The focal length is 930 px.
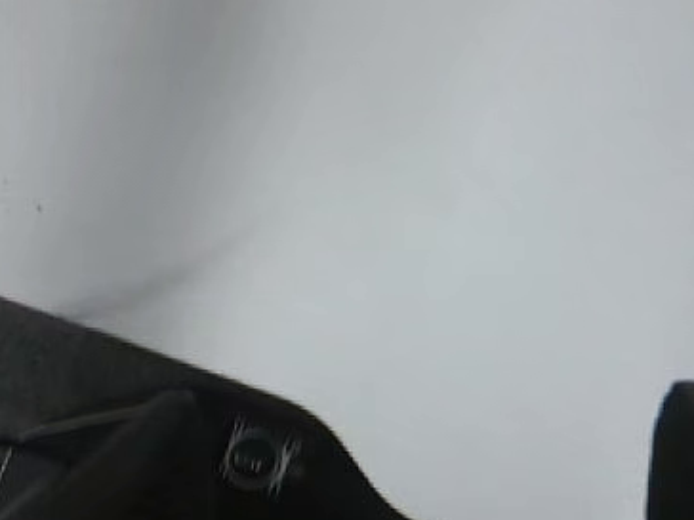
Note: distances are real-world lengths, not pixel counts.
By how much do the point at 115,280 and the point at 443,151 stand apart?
0.137 m

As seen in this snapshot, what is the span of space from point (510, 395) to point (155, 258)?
0.482ft

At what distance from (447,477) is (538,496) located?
0.033 meters

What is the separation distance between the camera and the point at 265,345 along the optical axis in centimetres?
35.7

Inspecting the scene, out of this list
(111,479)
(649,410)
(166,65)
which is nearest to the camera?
(111,479)

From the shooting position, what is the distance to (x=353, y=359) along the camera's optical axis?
34.8 cm

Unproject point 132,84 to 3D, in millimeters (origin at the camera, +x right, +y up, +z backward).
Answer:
(-84, 69, -382)

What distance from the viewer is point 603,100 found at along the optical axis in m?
0.333

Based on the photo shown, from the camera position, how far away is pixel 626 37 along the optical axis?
33.2cm

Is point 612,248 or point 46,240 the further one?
point 46,240

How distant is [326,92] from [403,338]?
0.099m

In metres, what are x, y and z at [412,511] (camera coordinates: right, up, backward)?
(0.024, -0.091, -0.336)

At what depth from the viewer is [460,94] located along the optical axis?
1.137ft

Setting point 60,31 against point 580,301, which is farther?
point 60,31

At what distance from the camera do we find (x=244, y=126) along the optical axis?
0.368 meters

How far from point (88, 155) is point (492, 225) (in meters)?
0.164

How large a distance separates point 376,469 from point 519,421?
55mm

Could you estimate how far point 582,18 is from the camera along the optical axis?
0.337m

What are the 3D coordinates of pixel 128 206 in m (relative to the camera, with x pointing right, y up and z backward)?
(-0.085, 0.021, -0.377)

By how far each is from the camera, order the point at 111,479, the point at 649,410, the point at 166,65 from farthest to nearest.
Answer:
1. the point at 166,65
2. the point at 649,410
3. the point at 111,479

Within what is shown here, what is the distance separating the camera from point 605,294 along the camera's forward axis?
326mm

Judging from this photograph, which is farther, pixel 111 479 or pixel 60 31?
pixel 60 31

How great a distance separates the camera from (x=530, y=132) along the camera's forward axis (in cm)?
33.8
